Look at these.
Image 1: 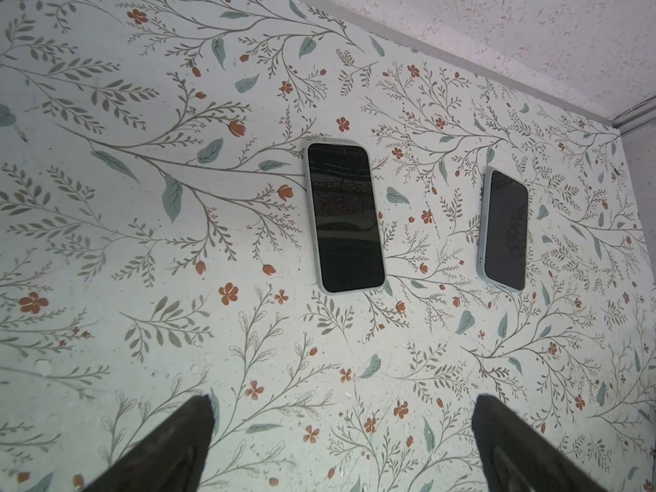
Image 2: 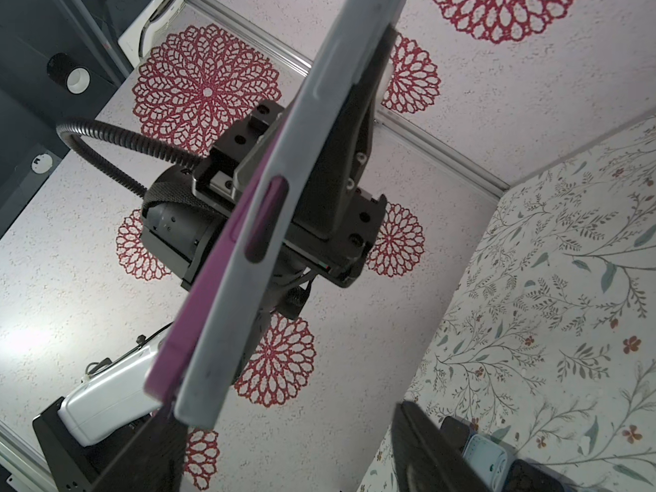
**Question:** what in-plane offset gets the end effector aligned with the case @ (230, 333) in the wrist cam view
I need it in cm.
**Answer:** 1 centimetre left and 3 centimetres up

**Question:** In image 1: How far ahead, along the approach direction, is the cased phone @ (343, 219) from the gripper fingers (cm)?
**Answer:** About 21 centimetres

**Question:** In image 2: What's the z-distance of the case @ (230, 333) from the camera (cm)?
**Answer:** About 8 centimetres

